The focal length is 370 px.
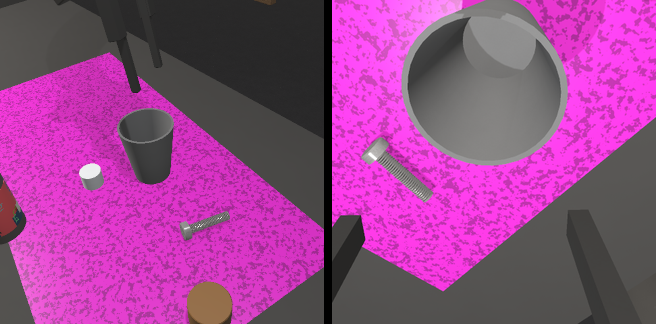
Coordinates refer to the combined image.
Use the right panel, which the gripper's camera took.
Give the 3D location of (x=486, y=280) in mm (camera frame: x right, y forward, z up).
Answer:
(-8, 384, -124)

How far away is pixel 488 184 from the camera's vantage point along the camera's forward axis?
0.312m

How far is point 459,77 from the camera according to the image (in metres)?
0.232

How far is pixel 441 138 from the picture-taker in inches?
7.52

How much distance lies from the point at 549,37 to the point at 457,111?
82 mm

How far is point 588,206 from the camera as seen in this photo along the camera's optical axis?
31.6 centimetres

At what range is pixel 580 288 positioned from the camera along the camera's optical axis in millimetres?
377

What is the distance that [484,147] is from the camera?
0.653 ft

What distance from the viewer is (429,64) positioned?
19.3cm

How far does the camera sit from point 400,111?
0.281 meters

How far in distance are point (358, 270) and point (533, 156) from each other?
0.237 m

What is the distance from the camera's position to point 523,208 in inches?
12.73

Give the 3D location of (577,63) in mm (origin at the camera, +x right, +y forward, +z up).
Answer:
(56, 248, 66)

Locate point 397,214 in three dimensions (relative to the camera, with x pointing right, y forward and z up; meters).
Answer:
(-0.090, 0.343, -0.049)

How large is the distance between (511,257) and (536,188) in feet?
0.293

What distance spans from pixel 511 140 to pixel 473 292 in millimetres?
253
